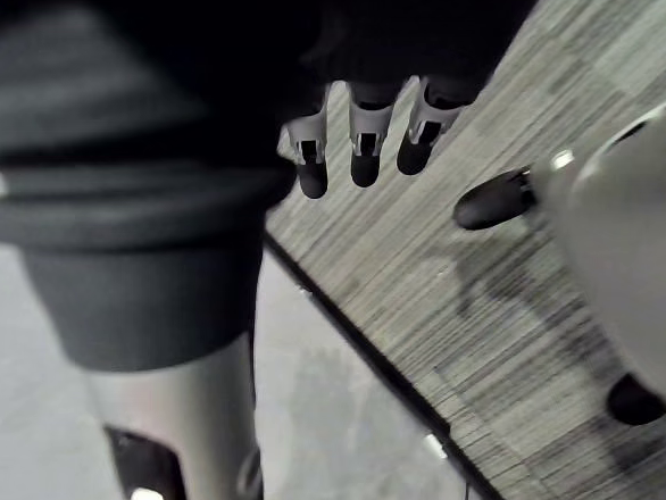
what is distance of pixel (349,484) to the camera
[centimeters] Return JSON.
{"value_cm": 40.1}
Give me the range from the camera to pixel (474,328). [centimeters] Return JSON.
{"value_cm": 60.3}
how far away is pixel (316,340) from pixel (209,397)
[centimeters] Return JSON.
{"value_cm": 52.1}
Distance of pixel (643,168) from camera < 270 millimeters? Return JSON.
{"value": true}
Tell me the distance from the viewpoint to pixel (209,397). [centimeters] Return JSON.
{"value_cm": 6.3}
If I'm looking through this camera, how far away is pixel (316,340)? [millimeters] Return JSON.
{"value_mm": 569}
